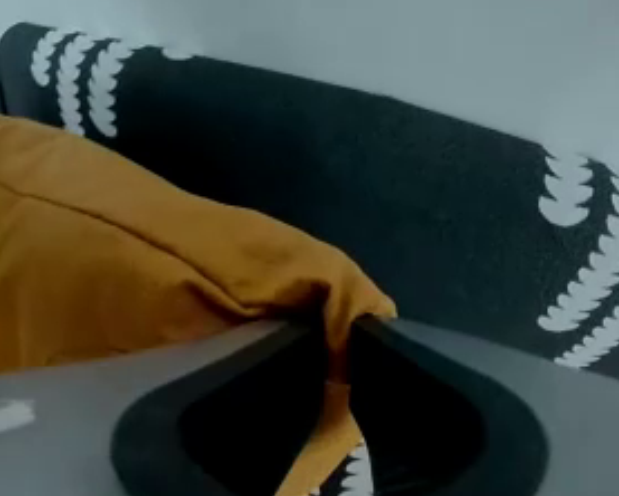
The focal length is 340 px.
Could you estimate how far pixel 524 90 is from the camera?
0.662ft

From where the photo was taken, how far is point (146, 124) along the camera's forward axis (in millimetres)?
304

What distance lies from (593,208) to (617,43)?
127 mm

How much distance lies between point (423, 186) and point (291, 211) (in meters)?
0.118

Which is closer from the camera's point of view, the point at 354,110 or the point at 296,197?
the point at 354,110

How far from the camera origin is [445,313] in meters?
0.327

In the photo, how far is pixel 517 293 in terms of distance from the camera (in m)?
0.279

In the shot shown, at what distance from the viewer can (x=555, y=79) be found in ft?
0.615

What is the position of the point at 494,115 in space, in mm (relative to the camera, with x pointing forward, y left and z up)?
(221, -142, 97)

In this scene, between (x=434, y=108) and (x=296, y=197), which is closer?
(x=434, y=108)

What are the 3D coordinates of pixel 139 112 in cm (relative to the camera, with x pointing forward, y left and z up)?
(30.0, 17.0, 12.5)

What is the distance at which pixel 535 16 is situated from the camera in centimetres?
16.2

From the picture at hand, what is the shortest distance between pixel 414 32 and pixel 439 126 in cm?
7.4

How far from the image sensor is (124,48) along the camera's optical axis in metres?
0.283

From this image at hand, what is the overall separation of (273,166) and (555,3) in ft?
0.819

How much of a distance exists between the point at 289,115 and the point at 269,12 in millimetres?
89

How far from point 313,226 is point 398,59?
6.31 inches

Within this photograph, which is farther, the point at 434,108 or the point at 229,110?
the point at 229,110

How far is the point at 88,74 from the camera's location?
0.300m

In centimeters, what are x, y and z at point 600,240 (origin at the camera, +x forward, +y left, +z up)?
(22.0, -23.1, -0.6)

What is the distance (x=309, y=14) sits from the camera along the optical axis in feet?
0.727
